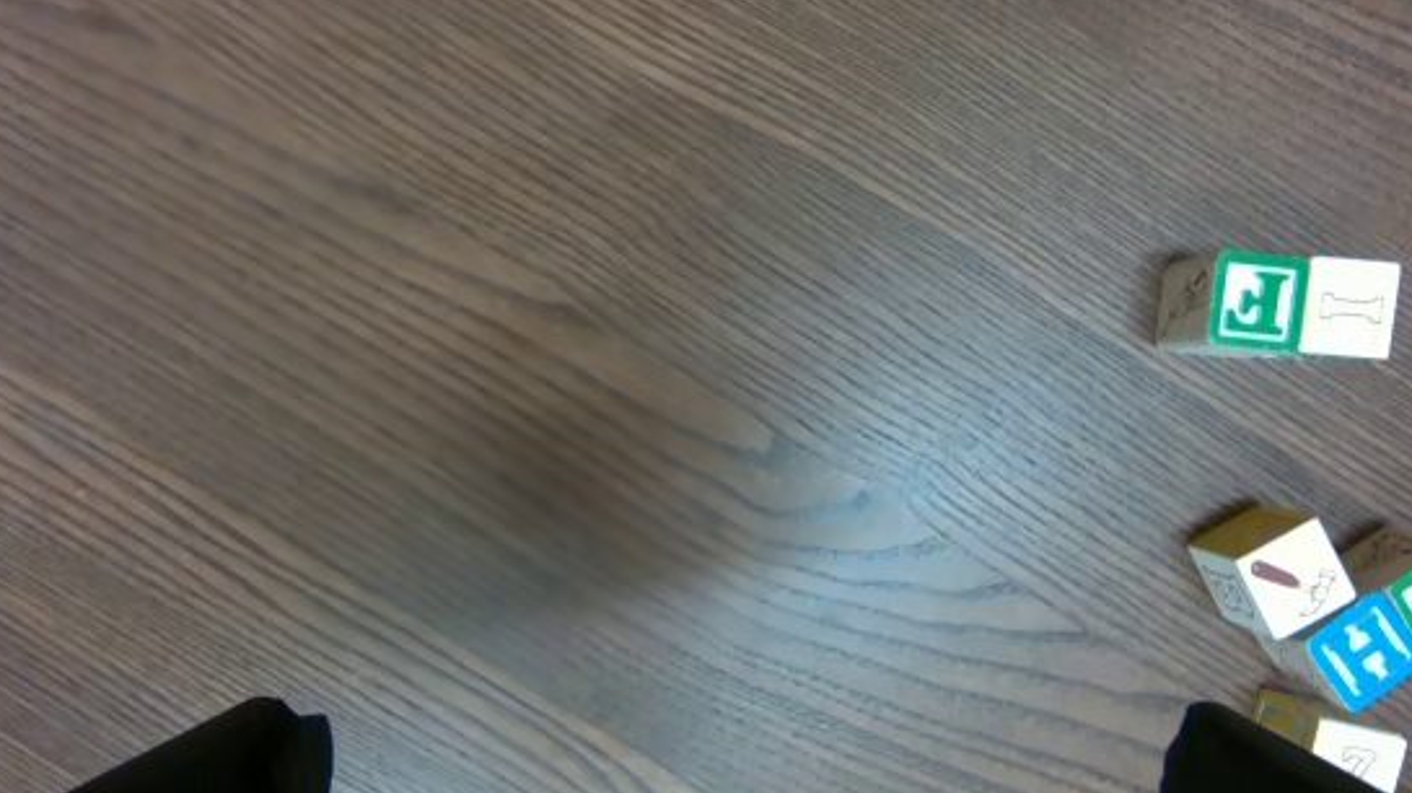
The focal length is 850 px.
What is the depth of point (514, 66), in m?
0.29
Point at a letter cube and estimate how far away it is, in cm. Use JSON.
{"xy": [1268, 558], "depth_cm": 27.0}
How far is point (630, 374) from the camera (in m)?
0.29
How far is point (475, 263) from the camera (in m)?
0.29
